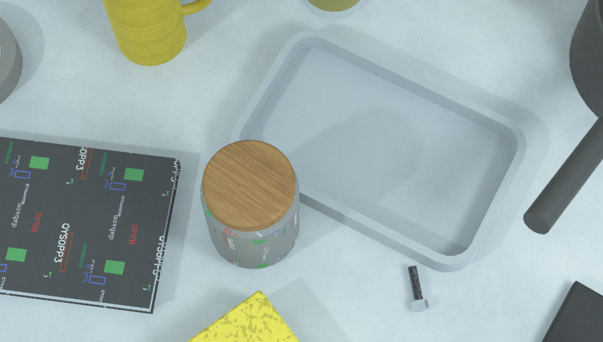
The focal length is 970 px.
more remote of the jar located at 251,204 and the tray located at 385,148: tray
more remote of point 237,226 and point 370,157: point 370,157
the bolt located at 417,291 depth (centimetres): 81.3
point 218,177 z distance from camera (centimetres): 74.3
